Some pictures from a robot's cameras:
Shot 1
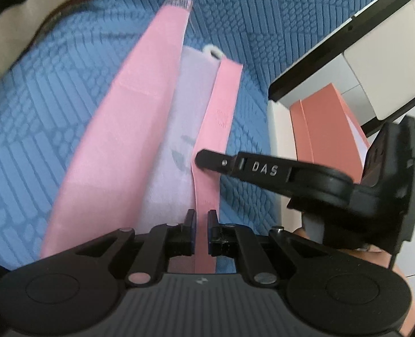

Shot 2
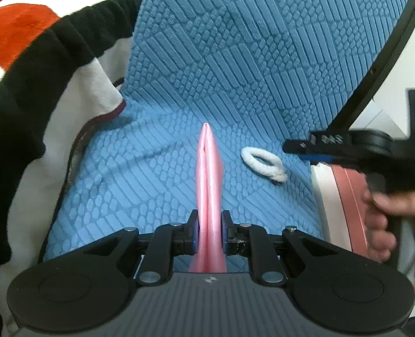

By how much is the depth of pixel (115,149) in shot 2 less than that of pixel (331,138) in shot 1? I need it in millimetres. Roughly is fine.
106
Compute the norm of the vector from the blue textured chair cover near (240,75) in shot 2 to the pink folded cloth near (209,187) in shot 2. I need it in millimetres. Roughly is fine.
216
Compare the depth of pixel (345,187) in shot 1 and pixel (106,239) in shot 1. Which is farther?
pixel (345,187) in shot 1
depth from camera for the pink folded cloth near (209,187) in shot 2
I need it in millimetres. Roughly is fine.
149
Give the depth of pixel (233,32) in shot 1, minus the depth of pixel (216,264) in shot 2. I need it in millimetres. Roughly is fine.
213
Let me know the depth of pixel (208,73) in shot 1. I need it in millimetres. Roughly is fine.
304
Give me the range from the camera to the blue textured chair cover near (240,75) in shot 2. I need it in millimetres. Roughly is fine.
292
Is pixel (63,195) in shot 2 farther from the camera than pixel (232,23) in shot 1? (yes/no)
no
